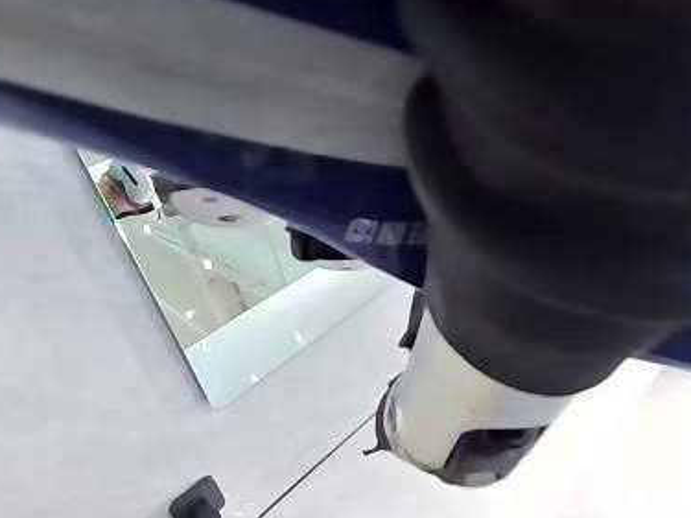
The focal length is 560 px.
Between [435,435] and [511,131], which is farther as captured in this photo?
[435,435]

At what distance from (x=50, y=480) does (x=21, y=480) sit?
0.083 ft

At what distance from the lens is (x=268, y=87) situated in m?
0.063

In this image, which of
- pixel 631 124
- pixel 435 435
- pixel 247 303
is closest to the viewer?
pixel 631 124

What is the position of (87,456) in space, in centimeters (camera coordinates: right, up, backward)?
(-25.1, -19.5, -60.8)

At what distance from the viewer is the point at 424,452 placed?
4.09 inches

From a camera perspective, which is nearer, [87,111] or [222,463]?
[87,111]

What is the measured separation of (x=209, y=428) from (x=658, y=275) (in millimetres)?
696

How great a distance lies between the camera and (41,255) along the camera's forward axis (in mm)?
529

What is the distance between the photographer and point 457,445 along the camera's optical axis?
9.7cm

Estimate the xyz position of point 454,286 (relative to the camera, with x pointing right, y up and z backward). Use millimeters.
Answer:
(14, -4, -70)

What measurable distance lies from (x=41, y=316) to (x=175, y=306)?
0.121 meters

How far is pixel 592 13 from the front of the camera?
43 mm

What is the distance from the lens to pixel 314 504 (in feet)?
2.814

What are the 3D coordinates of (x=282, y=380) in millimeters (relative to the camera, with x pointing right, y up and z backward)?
(-78, -159, -753)

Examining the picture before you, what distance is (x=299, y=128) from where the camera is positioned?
6.6 centimetres

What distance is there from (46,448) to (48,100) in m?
0.600

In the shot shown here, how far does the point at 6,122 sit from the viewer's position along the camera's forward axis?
72 millimetres

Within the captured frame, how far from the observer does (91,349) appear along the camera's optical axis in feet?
1.903

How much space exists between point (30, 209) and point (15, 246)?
33mm

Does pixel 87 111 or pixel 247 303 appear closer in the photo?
pixel 87 111

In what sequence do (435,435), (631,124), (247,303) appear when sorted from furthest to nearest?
(247,303) → (435,435) → (631,124)

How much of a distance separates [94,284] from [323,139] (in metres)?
0.549
